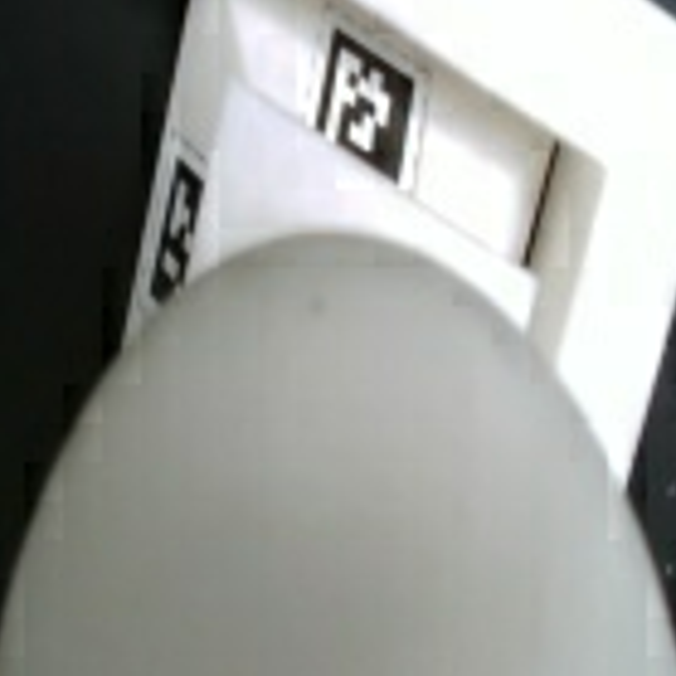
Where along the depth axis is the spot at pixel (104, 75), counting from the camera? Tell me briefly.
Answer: The distance from the camera to the spot at pixel (104, 75) is 18.1 cm.
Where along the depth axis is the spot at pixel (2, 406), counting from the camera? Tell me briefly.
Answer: The distance from the camera to the spot at pixel (2, 406) is 19.1 cm.
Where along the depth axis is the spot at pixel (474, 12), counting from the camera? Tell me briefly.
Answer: The distance from the camera to the spot at pixel (474, 12) is 15.6 cm.
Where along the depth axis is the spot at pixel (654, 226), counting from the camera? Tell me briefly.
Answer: The distance from the camera to the spot at pixel (654, 226) is 16.4 cm.
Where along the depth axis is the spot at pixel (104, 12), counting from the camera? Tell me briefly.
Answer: The distance from the camera to the spot at pixel (104, 12) is 18.0 cm.
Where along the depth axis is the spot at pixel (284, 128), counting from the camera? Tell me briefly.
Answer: The distance from the camera to the spot at pixel (284, 128) is 12.5 cm.
